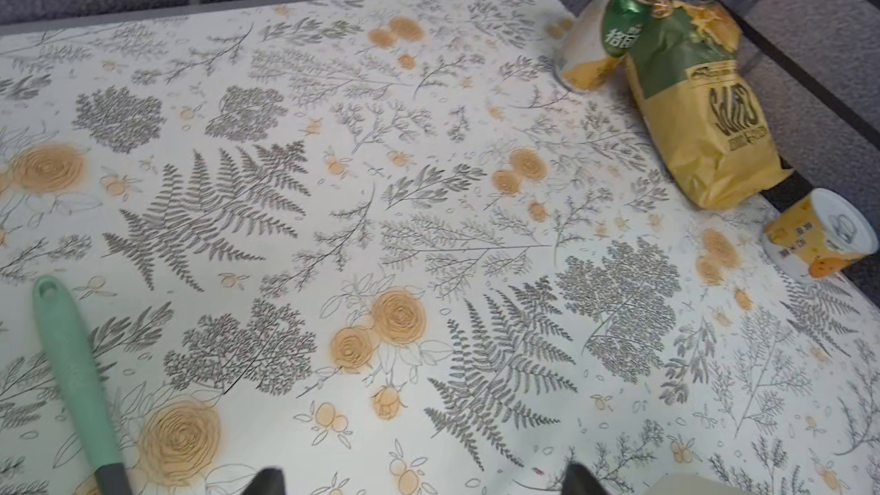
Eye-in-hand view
- What forward advance puts the fingertips level with the mint-handled utensil at (64, 337)? (Unit: cm) Round it.
- About 14 cm.
- is the mint-handled utensil at (64, 337) on the gripper's right side
- No.
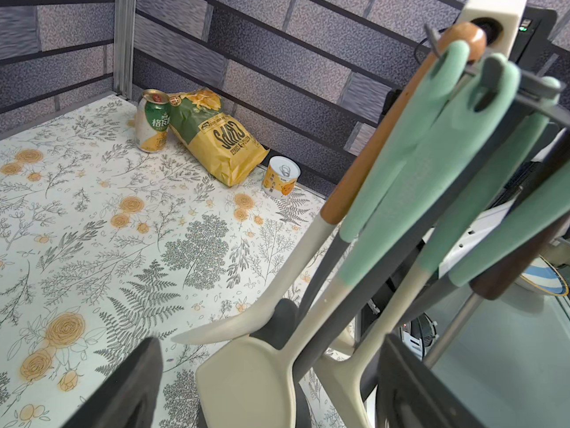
- What forward advance puts the fingertips level with the orange wooden handle at (336, 205)? (Unit: cm) Round it.
- About 10 cm.
- is the mint-green handle at (383, 172) on the gripper's right side
- Yes.
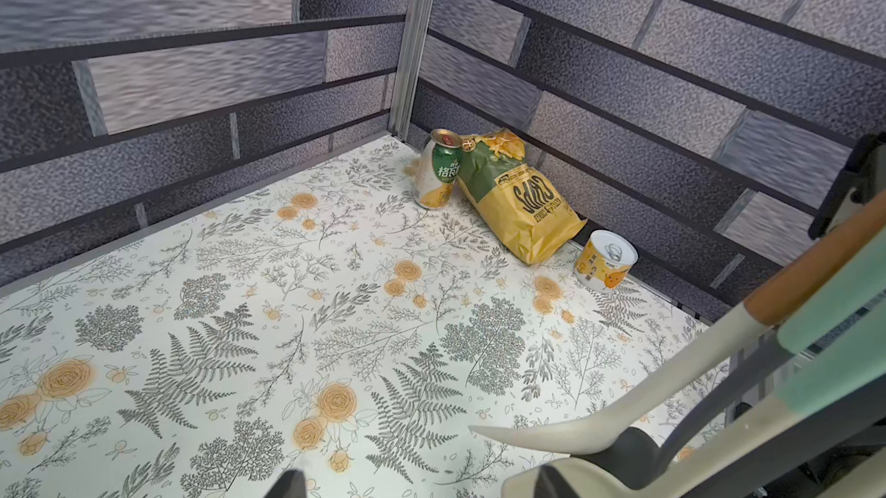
- What forward advance puts the fingertips level with the mint-green handle at (852, 364)? (Unit: cm) Round it.
- About 5 cm.
- is the mint-green handle at (852, 364) on the gripper's right side
- Yes.
